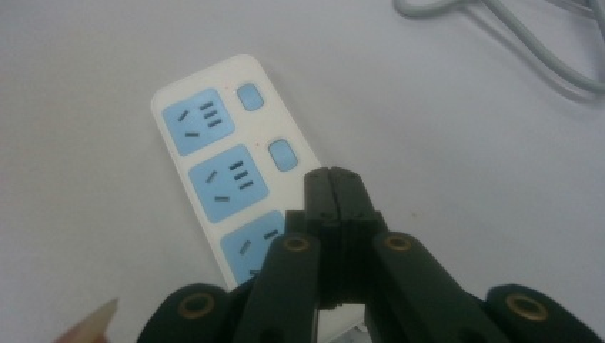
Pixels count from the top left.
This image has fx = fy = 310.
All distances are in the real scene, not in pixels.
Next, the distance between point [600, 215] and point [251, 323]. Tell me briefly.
Looks like 23.5 centimeters.

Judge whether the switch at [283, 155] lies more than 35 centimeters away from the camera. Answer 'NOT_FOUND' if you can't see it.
no

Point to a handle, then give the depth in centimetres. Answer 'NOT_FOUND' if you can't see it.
NOT_FOUND

